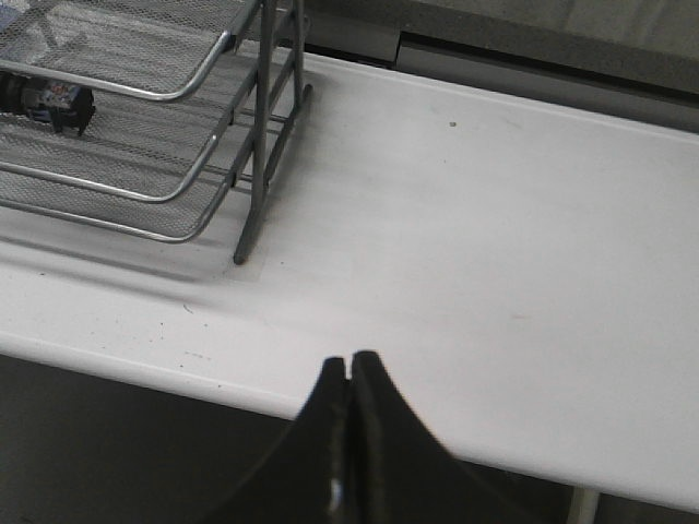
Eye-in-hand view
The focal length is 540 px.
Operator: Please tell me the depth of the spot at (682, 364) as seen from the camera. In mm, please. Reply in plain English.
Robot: The depth of the spot at (682, 364) is 446 millimetres.
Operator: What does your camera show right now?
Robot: A mostly bare white table with a grey metal mesh rack at the upper left holding a dark object, and the dark tips of my gripper at the bottom.
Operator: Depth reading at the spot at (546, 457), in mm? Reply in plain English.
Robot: The spot at (546, 457) lies at roughly 379 millimetres from the camera.
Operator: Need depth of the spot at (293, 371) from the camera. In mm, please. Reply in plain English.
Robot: The spot at (293, 371) appears at a camera distance of 397 millimetres.
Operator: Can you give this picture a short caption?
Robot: Metal rack on a white table
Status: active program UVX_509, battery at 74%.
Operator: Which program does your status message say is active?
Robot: The active program is UVX_509.
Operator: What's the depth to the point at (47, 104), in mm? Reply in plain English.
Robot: The depth at the point at (47, 104) is 374 millimetres.
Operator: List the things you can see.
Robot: White table, metal mesh rack, dark object on the rack, gripper
